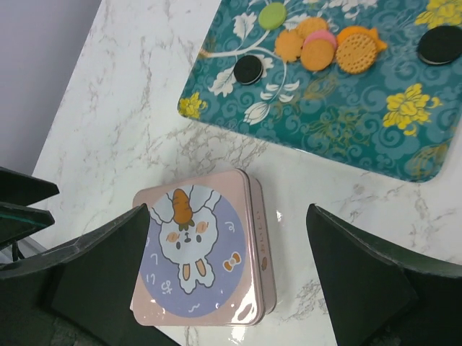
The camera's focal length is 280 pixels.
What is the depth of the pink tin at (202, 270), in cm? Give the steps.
True span ≈ 17.6 cm
Edge pixels: (201, 177), (204, 324)
Apparent span = √((204 - 201)² + (324 - 177)²) = 147 px
Depth = focal length × true span / apparent span = 280 × 17.6 / 147 = 33.5 cm
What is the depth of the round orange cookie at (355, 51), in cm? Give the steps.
True span ≈ 4.8 cm
Edge pixels: (344, 40), (370, 66)
Apparent span = √((370 - 344)² + (66 - 40)²) = 37 px
Depth = focal length × true span / apparent span = 280 × 4.8 / 37 = 36.3 cm
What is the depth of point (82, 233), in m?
0.53
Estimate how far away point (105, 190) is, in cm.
52.9
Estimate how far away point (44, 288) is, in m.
0.07
